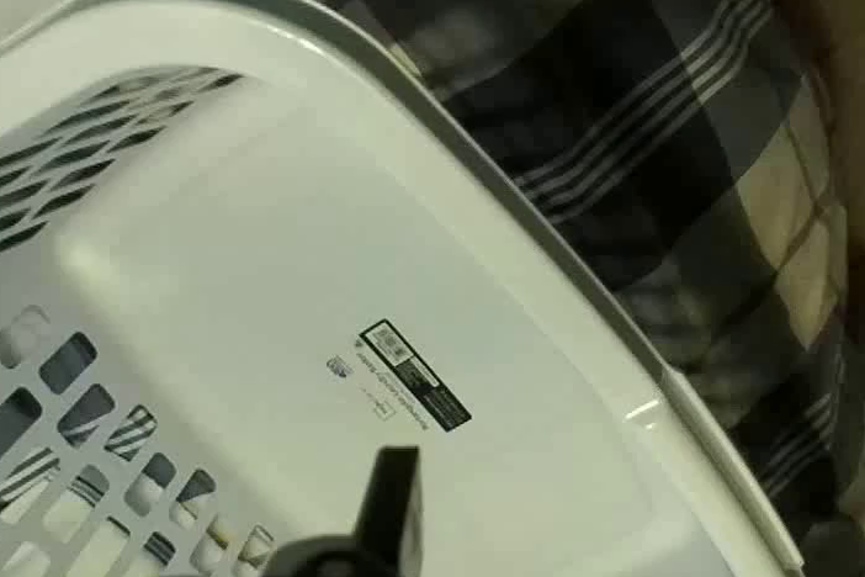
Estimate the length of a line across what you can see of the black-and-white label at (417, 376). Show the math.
True span ≈ 9.8 cm
Opposite edges: (372, 326), (460, 423)
Span in the image = √((460 − 372)² + (423 − 326)²) = 131 px
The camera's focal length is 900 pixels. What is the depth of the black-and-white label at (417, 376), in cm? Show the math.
Depth = focal length × true span / span in the image = 900 × 9.8 / 131 = 67.3 cm
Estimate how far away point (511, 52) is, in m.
0.518
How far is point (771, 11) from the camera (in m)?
0.663
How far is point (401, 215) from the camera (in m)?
0.570
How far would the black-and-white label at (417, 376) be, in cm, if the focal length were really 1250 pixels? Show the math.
Depth = focal length × true span / span in the image = 1250 × 9.8 / 131 = 93.5 cm
